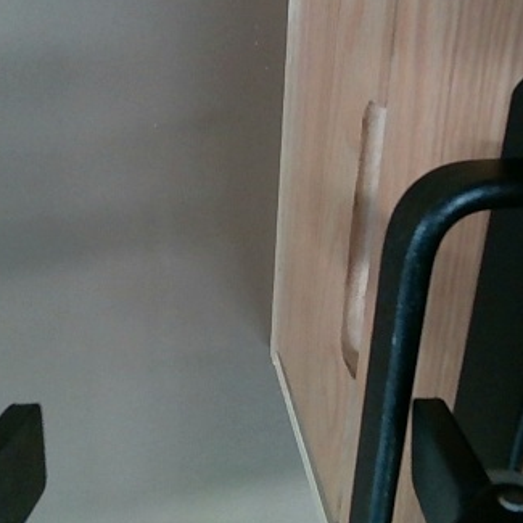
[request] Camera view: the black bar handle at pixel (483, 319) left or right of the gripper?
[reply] Right
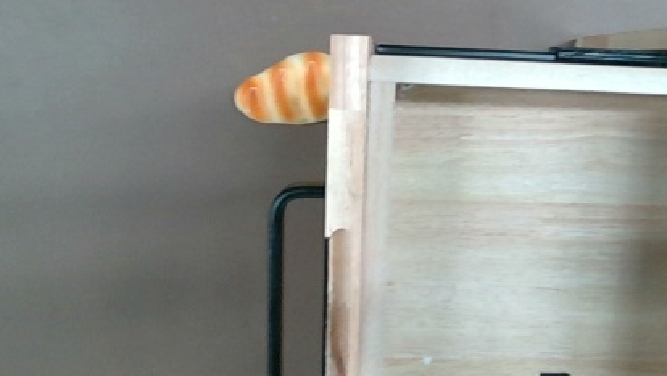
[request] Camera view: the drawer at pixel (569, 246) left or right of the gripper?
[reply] Right
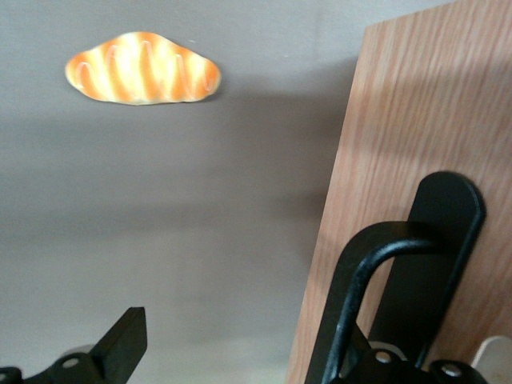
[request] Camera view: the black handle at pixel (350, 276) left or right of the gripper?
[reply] Right
